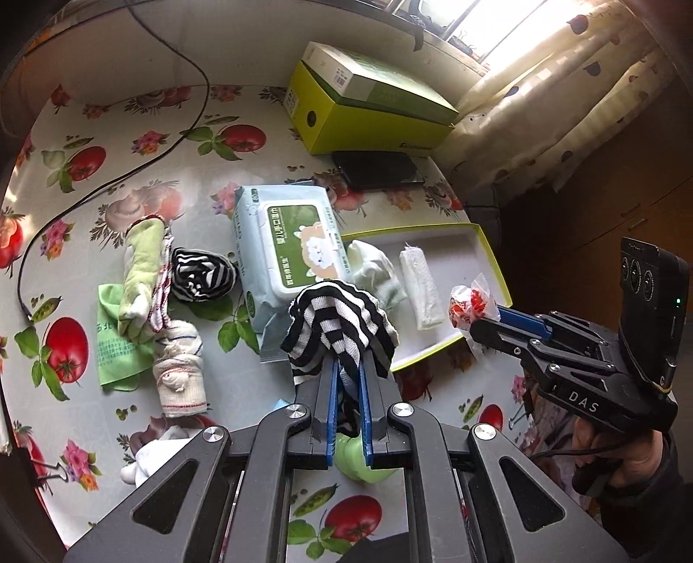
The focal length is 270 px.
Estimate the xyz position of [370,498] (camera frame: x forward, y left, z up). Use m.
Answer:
(0.230, -0.029, -0.231)

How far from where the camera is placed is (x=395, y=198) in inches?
15.61

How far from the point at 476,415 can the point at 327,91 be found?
1.628ft

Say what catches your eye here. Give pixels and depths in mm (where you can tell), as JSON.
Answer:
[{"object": "green mitt-like sock", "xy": [141, 277], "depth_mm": 163}, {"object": "green case", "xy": [362, 459]}, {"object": "yellow-green box", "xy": [368, 108], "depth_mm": 301}, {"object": "open yellow-green tray", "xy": [490, 255], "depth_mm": 409}, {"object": "rolled striped sock", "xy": [202, 275], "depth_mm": 224}, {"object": "cable", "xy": [109, 183]}]

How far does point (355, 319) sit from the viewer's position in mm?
112

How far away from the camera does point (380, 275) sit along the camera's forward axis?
0.27 meters

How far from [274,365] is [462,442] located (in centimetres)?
20.8

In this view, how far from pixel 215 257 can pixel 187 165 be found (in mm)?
151

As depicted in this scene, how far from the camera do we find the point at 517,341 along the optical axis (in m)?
0.15

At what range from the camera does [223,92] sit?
13.03 inches

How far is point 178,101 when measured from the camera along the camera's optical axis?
0.29 metres

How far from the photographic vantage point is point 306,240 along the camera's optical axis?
0.23 m

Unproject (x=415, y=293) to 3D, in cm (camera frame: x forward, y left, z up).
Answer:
(31.1, -8.4, -0.3)

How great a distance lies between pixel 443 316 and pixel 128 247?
35.8 centimetres

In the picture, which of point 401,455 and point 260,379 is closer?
point 401,455

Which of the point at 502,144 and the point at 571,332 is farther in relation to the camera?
the point at 502,144

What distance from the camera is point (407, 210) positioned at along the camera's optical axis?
1.304ft
